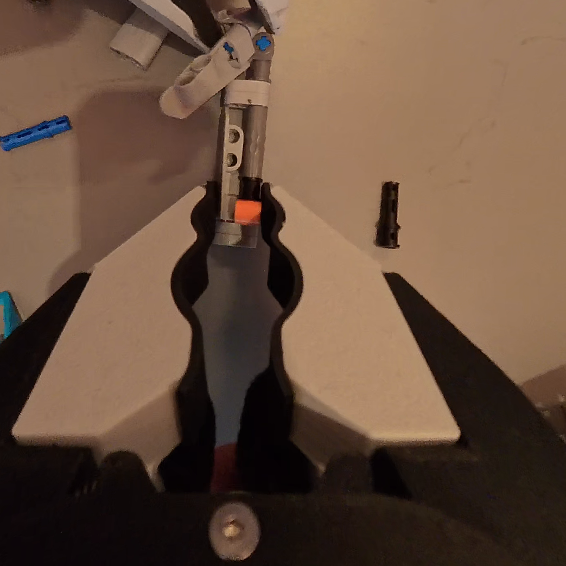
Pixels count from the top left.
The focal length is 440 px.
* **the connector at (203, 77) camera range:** 4.9 inches
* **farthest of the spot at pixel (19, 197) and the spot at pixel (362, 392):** the spot at pixel (19, 197)
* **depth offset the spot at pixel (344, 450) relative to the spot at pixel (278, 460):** -3.6 inches
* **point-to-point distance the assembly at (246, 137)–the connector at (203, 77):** 1.0 inches
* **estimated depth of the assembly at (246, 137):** 5.5 inches
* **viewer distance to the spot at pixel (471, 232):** 6.6 inches
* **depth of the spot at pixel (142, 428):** 2.7 inches
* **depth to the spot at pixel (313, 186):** 6.2 inches
